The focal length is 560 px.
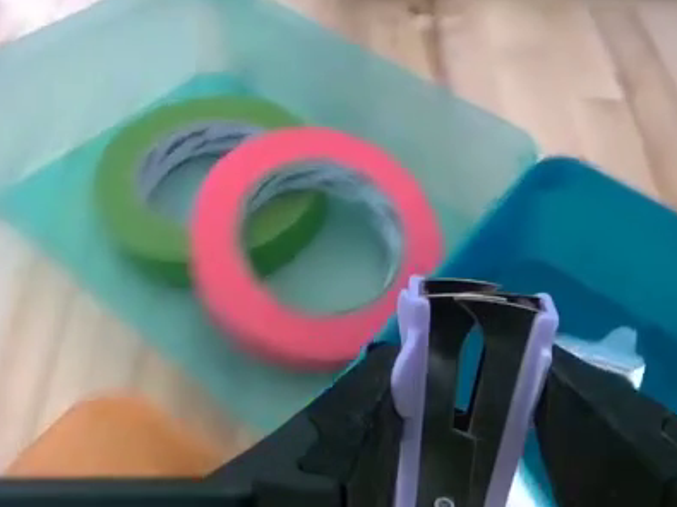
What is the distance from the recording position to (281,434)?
0.07 meters

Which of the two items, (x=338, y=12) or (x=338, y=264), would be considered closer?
(x=338, y=264)

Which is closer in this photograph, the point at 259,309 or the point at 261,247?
the point at 259,309

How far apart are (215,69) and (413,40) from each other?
0.15m

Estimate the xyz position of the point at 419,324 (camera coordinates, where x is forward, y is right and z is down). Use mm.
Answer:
(89, 13, 12)

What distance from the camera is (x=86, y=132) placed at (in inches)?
13.60

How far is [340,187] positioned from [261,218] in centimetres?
4.3

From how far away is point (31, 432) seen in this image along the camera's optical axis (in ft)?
0.83

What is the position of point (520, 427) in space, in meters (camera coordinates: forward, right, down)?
(0.090, 0.031, 0.030)

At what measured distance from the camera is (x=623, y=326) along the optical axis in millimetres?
244

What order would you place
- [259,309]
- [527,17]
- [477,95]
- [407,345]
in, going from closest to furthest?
[407,345], [259,309], [477,95], [527,17]

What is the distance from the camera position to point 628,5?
46.0 cm

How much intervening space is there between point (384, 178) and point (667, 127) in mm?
233

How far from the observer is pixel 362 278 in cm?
29.4

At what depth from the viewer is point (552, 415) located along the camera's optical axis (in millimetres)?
87

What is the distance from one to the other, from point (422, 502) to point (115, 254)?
0.25 m

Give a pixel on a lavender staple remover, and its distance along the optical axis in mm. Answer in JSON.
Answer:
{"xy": [458, 411], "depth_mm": 95}

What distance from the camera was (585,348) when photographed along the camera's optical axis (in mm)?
241
